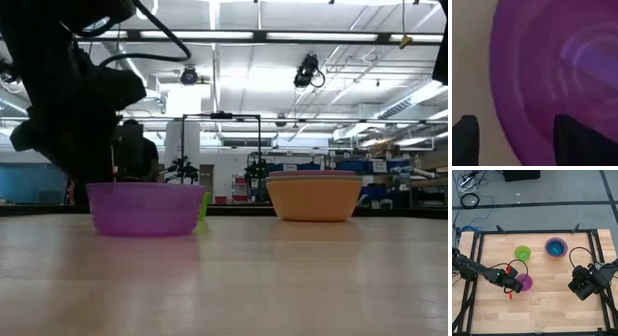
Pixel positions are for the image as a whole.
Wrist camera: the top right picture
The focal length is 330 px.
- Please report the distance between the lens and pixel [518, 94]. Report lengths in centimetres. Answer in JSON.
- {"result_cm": 15.0}
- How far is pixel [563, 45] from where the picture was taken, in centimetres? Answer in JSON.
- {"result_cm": 15.4}
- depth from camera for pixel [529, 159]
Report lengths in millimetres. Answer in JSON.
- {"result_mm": 149}
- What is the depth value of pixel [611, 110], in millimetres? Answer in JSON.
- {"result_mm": 158}
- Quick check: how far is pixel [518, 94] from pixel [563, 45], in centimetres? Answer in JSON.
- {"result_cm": 3.0}
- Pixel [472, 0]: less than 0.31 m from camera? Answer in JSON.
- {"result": true}
